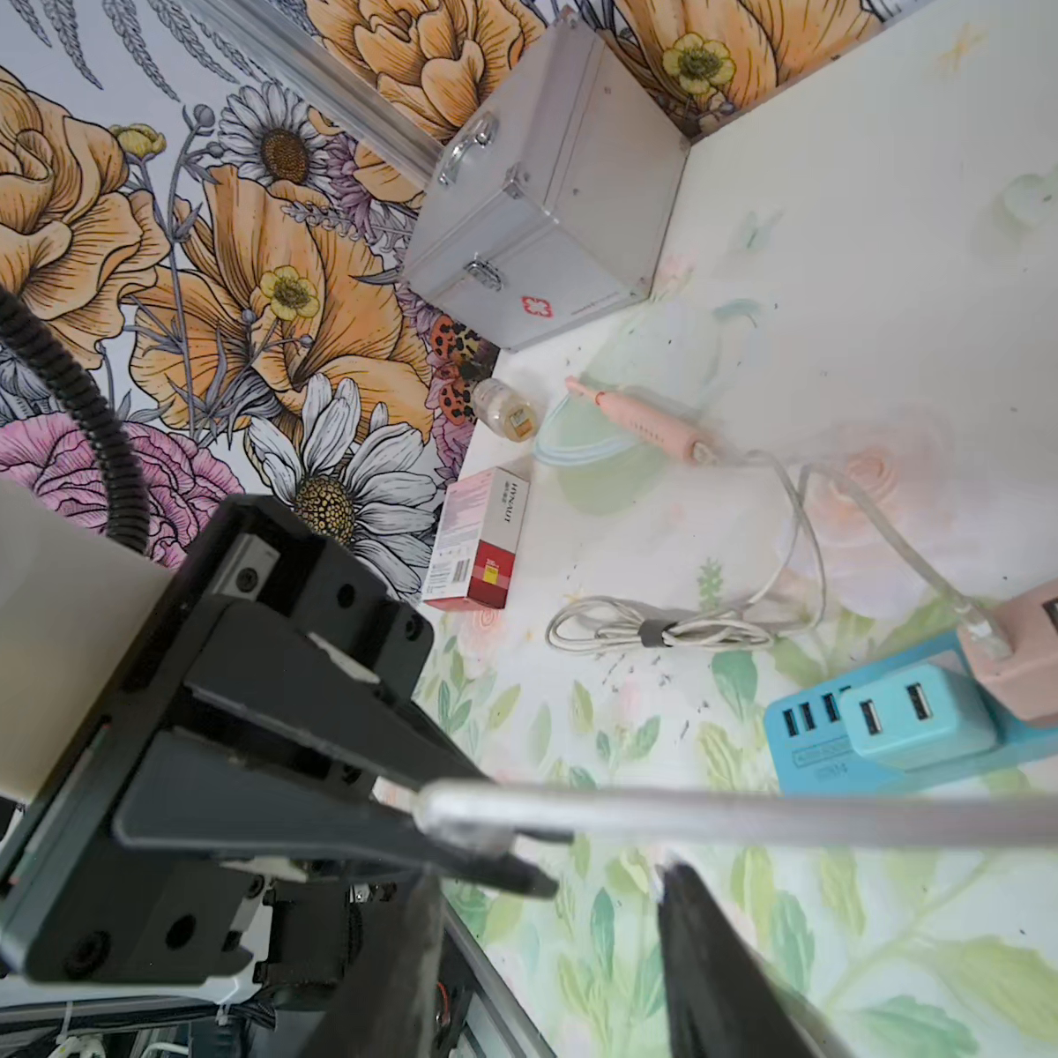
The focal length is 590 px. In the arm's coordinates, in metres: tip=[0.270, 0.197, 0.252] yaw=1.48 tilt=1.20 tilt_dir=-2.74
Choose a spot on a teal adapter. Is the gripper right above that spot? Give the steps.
Teal adapter: at (912, 718)
Where the gripper would land: (1038, 900)
Offset right in the picture ≈ -0.003 m
Offset up in the picture ≈ 0.055 m
Picture right, in the arm's axes = (cos(yaw), sin(yaw)) = (cos(1.48), sin(1.48)) = (0.091, 0.996)
Picture up, in the arm's axes = (-sin(yaw), cos(yaw)) = (-0.996, 0.091)
Move = offset right * picture right + offset up * picture up = -0.003 * (0.091, 0.996) + 0.055 * (-0.996, 0.091) = (-0.055, 0.002) m
Target = tip + move = (0.270, 0.197) + (-0.055, 0.002) = (0.215, 0.199) m
Distance to move = sqrt((-0.055)^2 + 0.002^2) = 0.055 m
Lined up (within 0.02 m)? 0.055 >= 0.02, so no
